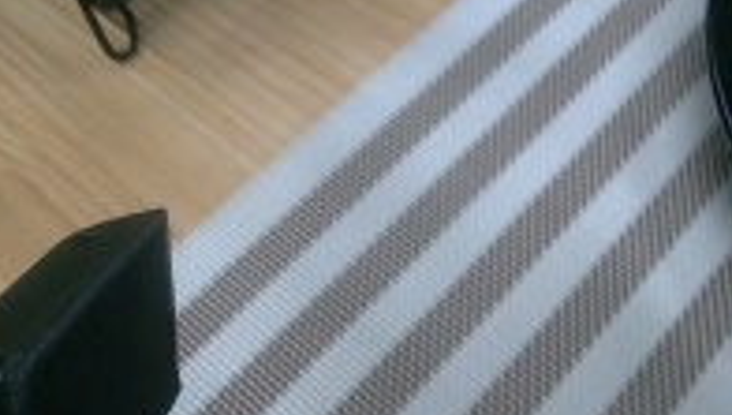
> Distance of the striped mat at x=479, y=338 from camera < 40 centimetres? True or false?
true
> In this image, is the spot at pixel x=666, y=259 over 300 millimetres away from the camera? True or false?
false
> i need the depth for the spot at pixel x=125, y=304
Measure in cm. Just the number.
8.5
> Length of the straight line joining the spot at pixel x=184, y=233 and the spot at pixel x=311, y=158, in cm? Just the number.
3.8
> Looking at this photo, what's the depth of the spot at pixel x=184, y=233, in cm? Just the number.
21.0
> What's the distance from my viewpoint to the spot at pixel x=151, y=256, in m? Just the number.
0.092
